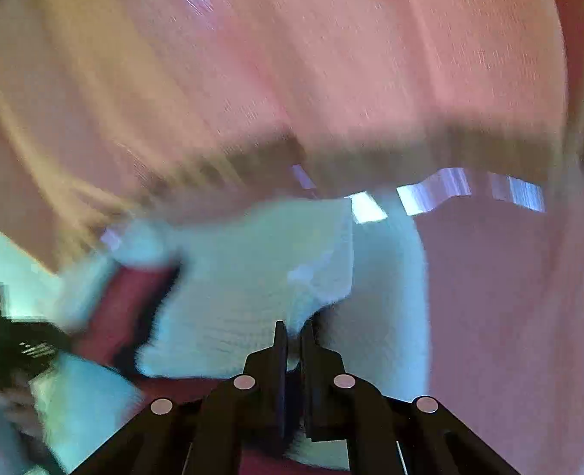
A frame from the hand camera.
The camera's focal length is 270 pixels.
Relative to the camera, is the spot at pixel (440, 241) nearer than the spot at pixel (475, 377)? no
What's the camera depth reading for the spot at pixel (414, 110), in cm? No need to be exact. 18 cm
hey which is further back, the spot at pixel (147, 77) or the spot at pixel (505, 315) the spot at pixel (147, 77)
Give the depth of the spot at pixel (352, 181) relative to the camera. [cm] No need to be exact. 23 cm
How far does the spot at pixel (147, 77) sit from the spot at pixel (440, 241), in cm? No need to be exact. 33 cm
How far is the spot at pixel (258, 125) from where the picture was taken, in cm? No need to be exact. 27 cm
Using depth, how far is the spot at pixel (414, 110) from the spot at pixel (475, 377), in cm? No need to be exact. 19 cm
